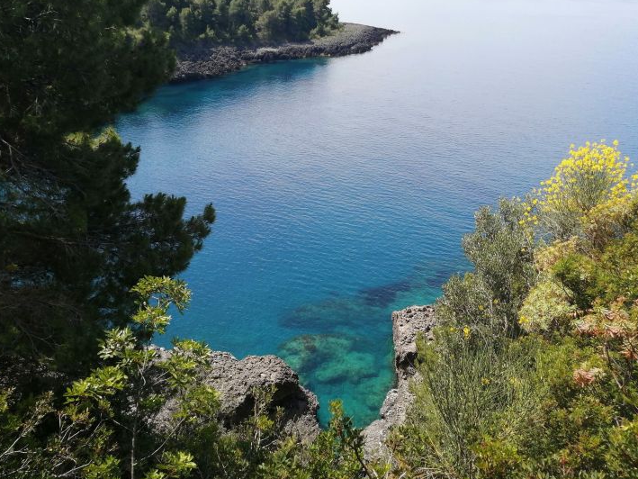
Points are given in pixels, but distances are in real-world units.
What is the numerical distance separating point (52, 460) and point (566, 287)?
1345 cm

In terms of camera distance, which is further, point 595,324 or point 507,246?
point 507,246

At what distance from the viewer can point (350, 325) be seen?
32201mm

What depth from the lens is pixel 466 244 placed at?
25.6 m

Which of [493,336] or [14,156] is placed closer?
[14,156]

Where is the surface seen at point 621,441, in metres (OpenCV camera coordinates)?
(4.29, 2.86, 7.24)

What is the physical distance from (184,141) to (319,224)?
25996 millimetres

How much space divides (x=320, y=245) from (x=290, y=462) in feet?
105

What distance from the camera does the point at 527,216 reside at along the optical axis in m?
26.6

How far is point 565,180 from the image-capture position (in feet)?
83.0

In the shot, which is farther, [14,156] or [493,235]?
[493,235]

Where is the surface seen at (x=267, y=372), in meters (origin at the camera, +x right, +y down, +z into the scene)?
(-2.30, 5.97, 22.96)

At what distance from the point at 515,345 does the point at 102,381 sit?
46.0ft

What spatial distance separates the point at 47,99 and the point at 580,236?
21.2m

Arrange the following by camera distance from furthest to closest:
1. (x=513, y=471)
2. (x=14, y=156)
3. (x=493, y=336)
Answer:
1. (x=493, y=336)
2. (x=14, y=156)
3. (x=513, y=471)

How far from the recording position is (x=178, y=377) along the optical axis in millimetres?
8176

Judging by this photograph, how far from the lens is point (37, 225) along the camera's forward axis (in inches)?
474

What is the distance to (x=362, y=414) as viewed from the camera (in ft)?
82.2

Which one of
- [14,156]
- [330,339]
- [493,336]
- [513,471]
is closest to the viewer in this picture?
[513,471]

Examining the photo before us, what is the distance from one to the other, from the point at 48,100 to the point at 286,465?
383 inches

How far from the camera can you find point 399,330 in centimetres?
2875

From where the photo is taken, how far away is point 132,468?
24.9 ft

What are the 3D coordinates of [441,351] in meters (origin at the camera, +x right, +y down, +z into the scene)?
(4.65, 4.25, 19.36)
